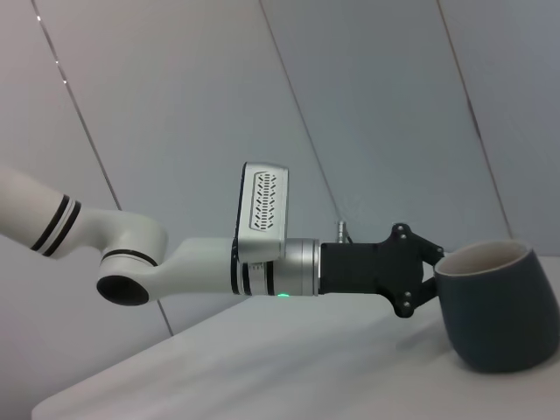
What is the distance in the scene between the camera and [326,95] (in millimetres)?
905

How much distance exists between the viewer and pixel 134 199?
87.0 cm

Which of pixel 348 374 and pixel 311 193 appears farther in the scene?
pixel 311 193

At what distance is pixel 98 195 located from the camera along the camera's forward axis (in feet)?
2.777

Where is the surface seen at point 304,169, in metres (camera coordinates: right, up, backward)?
(0.034, 0.080, -1.003)

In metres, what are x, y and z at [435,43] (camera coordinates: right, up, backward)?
(0.187, 0.210, -0.668)

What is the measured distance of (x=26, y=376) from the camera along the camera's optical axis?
79.8cm

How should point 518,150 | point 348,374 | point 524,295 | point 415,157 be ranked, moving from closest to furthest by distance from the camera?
point 524,295 → point 348,374 → point 518,150 → point 415,157

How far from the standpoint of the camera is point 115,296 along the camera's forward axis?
521mm

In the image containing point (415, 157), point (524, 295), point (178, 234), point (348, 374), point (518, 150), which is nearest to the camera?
point (524, 295)

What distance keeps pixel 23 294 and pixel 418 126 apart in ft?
2.068

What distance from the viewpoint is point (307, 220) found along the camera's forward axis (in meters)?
1.005

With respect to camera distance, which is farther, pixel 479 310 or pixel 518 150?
pixel 518 150

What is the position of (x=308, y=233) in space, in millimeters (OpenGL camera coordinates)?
(43, -42, -1006)

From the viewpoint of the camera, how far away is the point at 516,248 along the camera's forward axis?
18.05 inches

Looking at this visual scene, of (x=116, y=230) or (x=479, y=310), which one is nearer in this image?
(x=479, y=310)

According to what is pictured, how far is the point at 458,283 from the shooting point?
43.4 cm

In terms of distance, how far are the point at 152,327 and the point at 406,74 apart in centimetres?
56.0

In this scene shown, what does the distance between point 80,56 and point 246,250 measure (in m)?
0.553

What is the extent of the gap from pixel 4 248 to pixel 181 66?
401 millimetres

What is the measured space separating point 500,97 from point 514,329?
0.308m

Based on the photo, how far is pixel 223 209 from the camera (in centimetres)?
93.5

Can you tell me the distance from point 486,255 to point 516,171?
207mm
